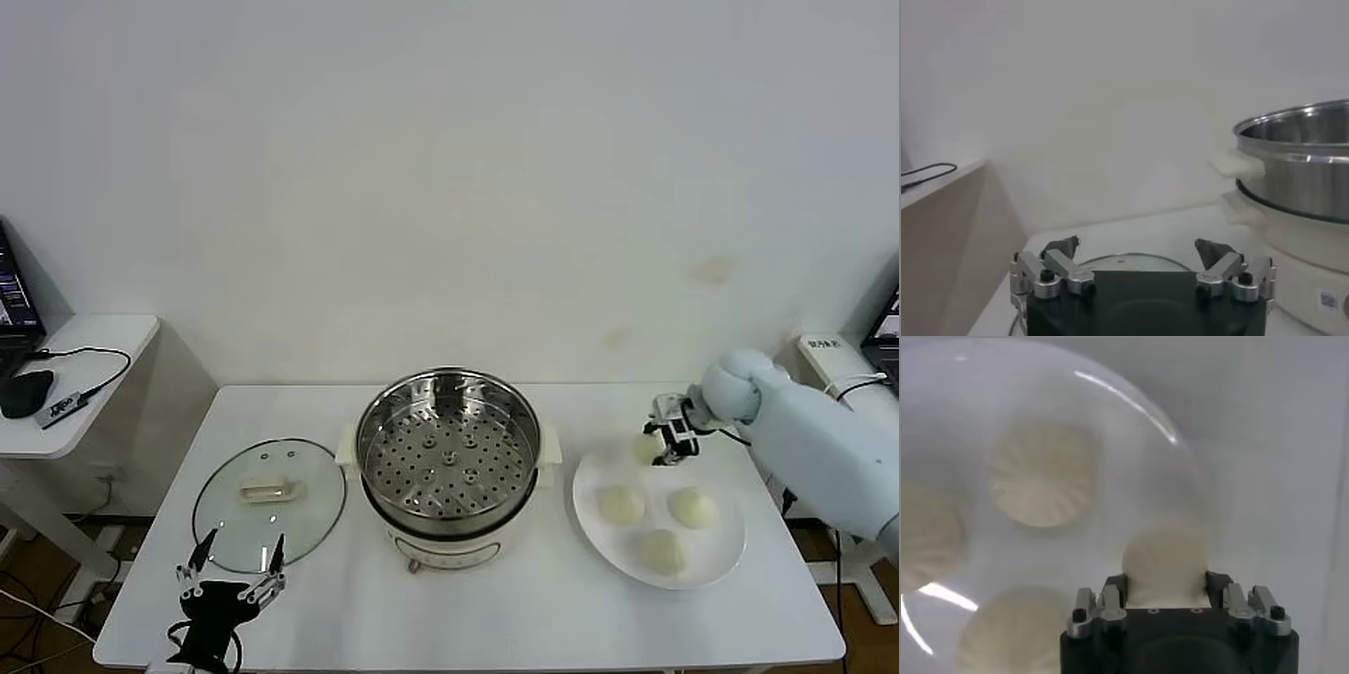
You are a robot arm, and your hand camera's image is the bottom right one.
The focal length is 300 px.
Along the camera's viewing axis, the point at 1134,396 is 24.8 cm out.
The estimated depth of the point at 978,545 from the camera is 24.8 cm.
The camera's distance to the point at 1300,540 comes out to 32.5 cm.
Relative to the point at 907,462, the point at 1231,475 is further back by 7.0 cm.
Measured in 3D, the distance from the point at 1300,540 to the point at 1166,430 is 20.8 cm.
